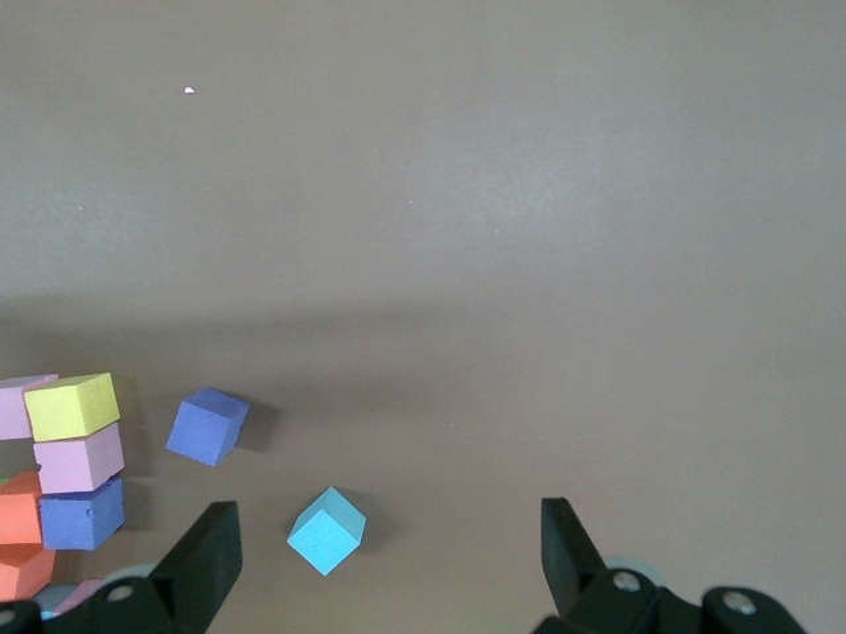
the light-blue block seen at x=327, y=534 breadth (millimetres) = 80
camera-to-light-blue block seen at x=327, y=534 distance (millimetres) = 576
